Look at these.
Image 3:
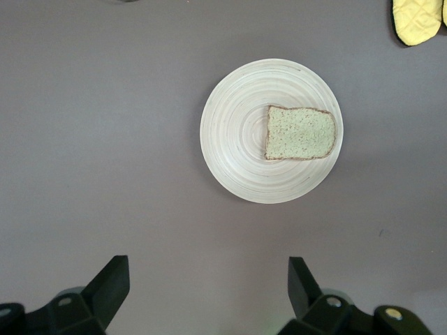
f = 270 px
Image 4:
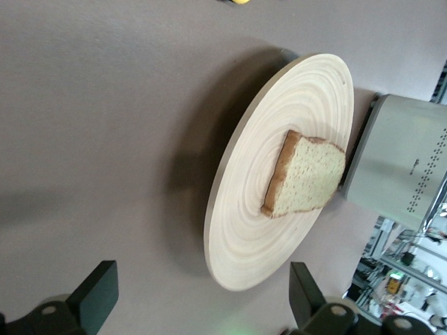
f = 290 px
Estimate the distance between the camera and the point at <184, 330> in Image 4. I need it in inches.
14.8 in.
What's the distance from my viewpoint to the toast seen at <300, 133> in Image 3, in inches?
22.4 in.
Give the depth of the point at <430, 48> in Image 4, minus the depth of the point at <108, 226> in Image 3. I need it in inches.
6.6 in.
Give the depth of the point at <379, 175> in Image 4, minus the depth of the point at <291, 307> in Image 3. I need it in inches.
-3.9 in.
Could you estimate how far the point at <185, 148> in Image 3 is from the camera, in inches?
24.2 in.
